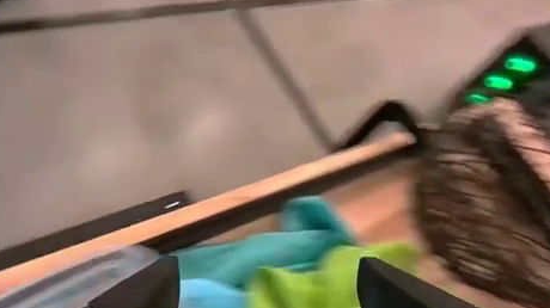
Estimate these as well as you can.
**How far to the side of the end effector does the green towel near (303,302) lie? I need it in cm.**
Estimate: 4.9 centimetres to the right.

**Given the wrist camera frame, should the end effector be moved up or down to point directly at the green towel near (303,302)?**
It has to go down to point at the green towel near (303,302).

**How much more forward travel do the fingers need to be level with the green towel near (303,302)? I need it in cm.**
About 21.0 centimetres.

